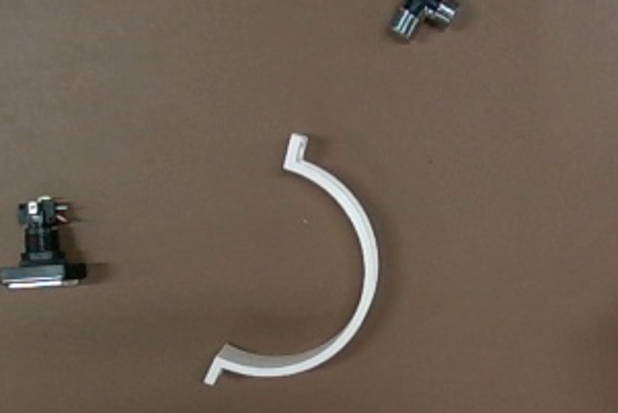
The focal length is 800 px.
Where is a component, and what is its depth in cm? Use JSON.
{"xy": [44, 270], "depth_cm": 57.4}
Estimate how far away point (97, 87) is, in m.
0.573
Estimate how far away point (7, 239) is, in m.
0.593
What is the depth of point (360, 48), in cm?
55.9
